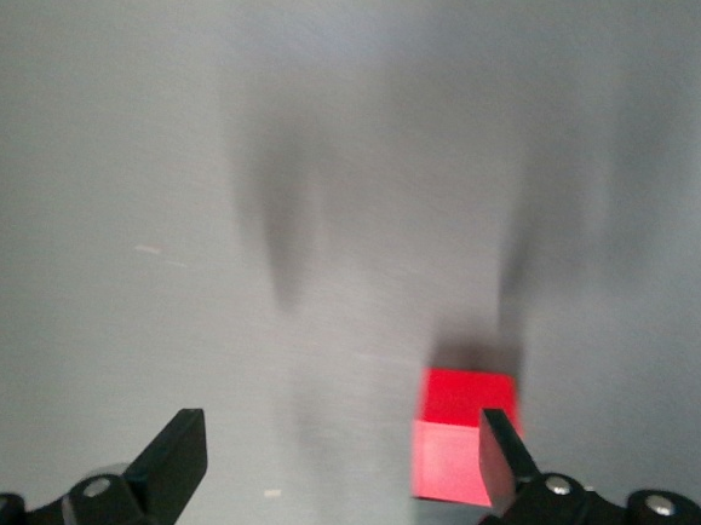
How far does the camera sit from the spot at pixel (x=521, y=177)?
169 millimetres
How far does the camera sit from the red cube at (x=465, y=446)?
164 millimetres
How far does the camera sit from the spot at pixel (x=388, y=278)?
187 millimetres
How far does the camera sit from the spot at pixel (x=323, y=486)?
220 millimetres
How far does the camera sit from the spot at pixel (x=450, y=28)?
158 millimetres
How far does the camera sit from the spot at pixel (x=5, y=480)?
248 millimetres
